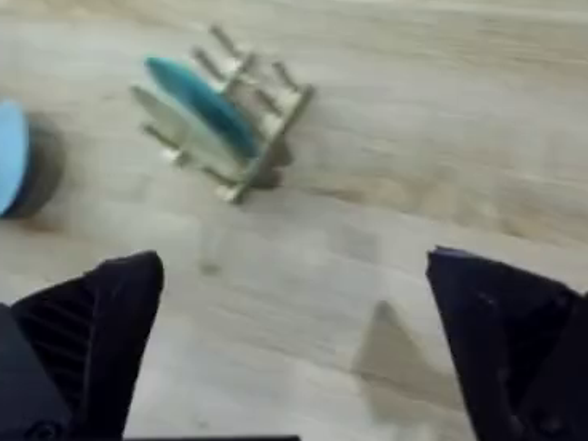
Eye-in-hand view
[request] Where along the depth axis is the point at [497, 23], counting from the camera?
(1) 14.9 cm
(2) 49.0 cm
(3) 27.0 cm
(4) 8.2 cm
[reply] 2
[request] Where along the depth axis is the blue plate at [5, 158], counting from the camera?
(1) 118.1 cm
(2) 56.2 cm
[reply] 2
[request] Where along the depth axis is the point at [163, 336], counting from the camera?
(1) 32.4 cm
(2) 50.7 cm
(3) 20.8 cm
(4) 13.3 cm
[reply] 2
